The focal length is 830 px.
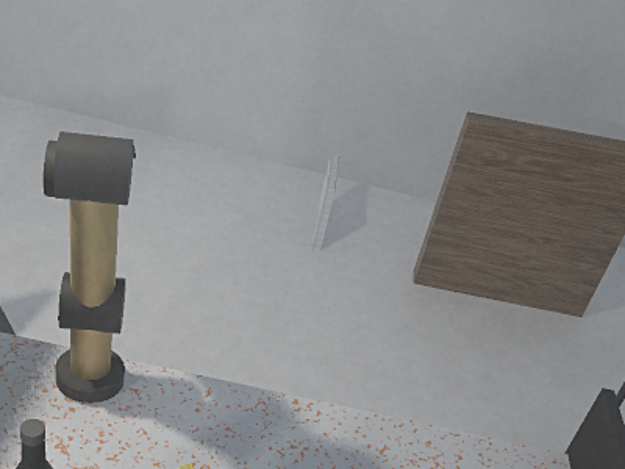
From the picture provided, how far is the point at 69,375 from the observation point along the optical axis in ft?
4.618

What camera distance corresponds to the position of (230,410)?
1467mm

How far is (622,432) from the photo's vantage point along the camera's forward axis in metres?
1.392

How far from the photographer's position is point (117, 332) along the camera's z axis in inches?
53.19

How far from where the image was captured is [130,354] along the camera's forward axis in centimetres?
265.4
